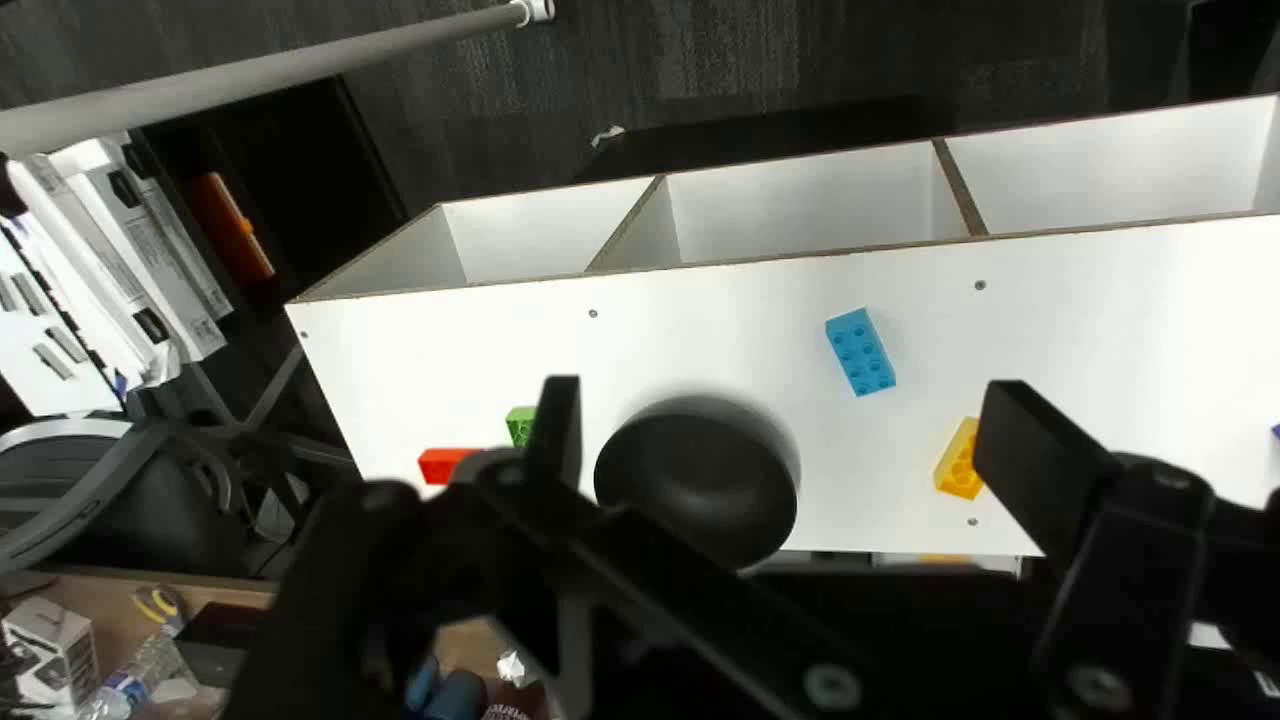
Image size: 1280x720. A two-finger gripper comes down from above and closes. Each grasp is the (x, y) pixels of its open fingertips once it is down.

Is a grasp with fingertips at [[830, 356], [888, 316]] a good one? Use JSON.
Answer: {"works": true}

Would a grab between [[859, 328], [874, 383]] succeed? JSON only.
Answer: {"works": false, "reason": "finger_hits_object"}

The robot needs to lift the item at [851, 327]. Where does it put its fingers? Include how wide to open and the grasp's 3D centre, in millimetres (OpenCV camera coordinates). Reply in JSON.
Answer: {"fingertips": [[829, 356], [895, 332]], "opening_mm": 53, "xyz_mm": [168, -14, 566]}

